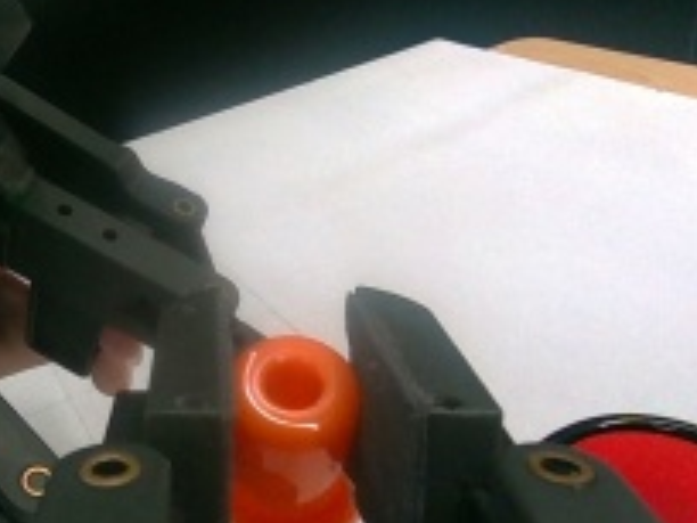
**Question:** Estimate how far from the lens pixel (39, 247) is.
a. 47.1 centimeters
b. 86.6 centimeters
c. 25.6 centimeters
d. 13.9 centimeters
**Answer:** d

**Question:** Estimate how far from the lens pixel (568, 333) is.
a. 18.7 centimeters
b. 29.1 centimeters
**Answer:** b

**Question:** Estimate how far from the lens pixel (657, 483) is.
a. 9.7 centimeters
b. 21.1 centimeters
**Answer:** b

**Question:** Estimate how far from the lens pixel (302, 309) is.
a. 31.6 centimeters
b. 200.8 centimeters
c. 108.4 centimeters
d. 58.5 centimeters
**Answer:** a

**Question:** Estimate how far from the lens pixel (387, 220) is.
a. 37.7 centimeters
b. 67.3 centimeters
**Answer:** a

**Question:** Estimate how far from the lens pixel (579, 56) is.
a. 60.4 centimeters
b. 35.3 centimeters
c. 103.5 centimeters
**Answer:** a

